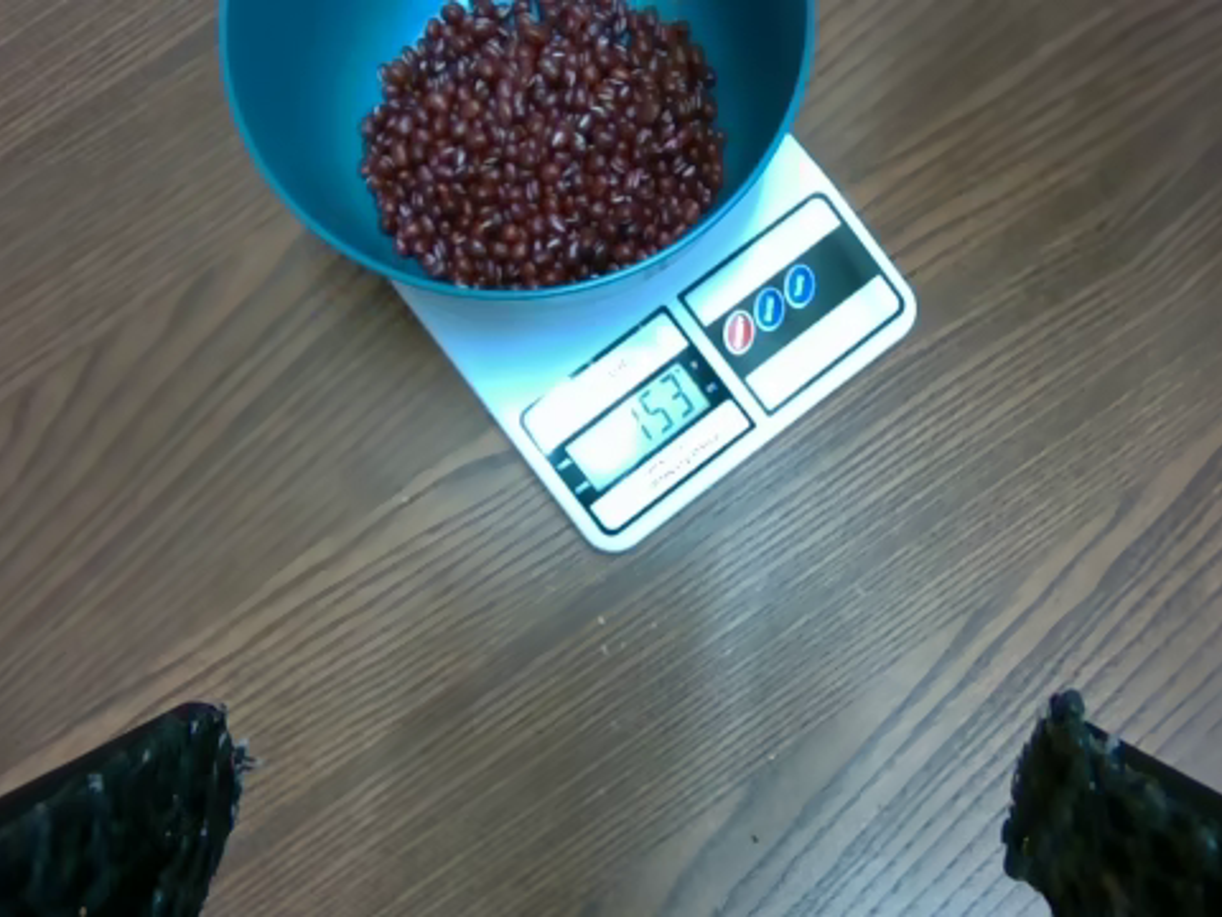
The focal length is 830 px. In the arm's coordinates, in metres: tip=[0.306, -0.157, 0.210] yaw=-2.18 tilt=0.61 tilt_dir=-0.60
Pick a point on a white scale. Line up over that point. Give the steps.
White scale: at (645, 378)
Spot straight below the gripper: (639, 638)
Error right in the picture ≈ 0.002 m
Error up in the picture ≈ 0.094 m
Picture right, in the arm's axes = (cos(yaw), sin(yaw)) = (cos(-2.18), sin(-2.18)) = (-0.572, -0.820)
Picture up, in the arm's axes = (-sin(yaw), cos(yaw)) = (0.820, -0.572)
Move = error right × picture right + error up × picture up = 0.002 × (-0.572, -0.820) + 0.094 × (0.820, -0.572) = (0.076, -0.055) m
Target = tip + move = (0.306, -0.157) + (0.076, -0.055) = (0.382, -0.212) m
Length of the move = √(0.076² + (-0.055)²) = 0.094 m
Lined up before moving (within 0.02 m)? 0.094 ≥ 0.02, so no
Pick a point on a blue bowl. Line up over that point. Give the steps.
Blue bowl: at (306, 49)
Spot straight below the gripper: (639, 638)
Error right in the picture ≈ -0.107 m
Error up in the picture ≈ 0.186 m
Picture right, in the arm's axes = (cos(yaw), sin(yaw)) = (cos(-2.18), sin(-2.18)) = (-0.572, -0.820)
Picture up, in the arm's axes = (-sin(yaw), cos(yaw)) = (0.820, -0.572)
Move = error right × picture right + error up × picture up = -0.107 × (-0.572, -0.820) + 0.186 × (0.820, -0.572) = (0.214, -0.019) m
Target = tip + move = (0.306, -0.157) + (0.214, -0.019) = (0.520, -0.176) m
Length of the move = √(0.214² + (-0.019)²) = 0.215 m
Lined up before moving (within 0.02 m)? 0.215 ≥ 0.02, so no
